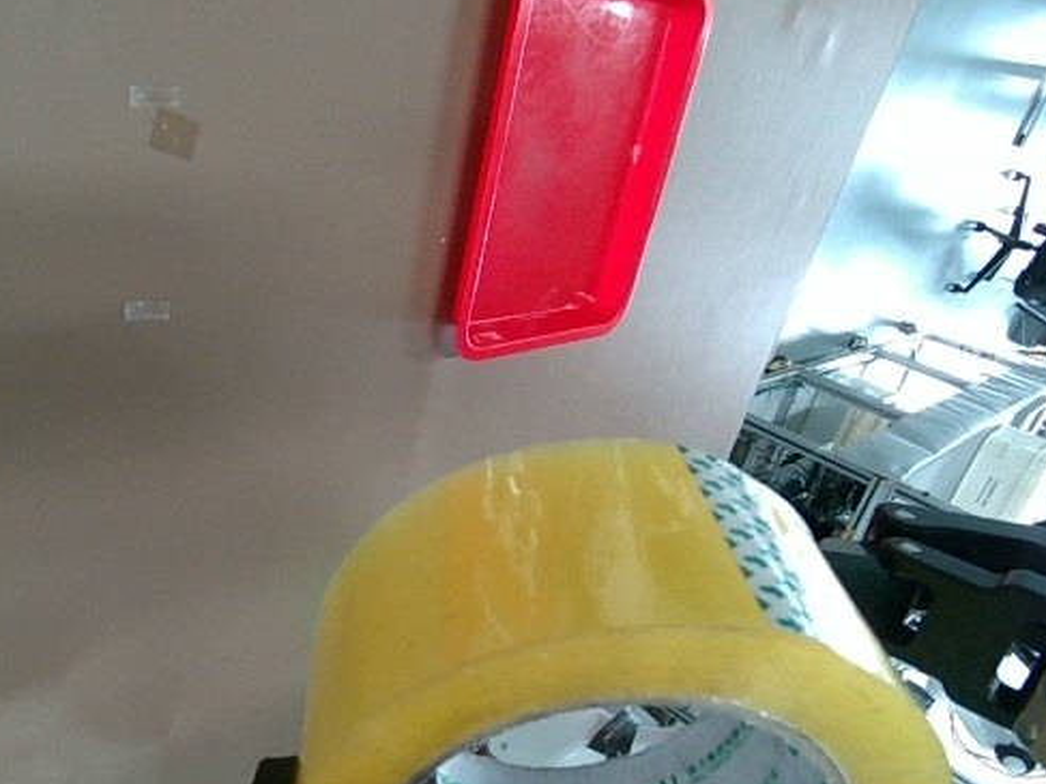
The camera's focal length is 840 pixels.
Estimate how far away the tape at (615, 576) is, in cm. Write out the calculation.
Actual size ≈ 9.2 cm
Edge pixels: (310, 699), (918, 712)
Size in the image = √((918 - 310)² + (712 - 699)²) = 608 px
Depth = focal length × actual size / size in the image = 840 × 9.2 / 608 = 12.7 cm
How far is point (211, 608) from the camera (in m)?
0.733
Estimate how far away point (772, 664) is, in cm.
11.3
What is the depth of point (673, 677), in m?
0.113
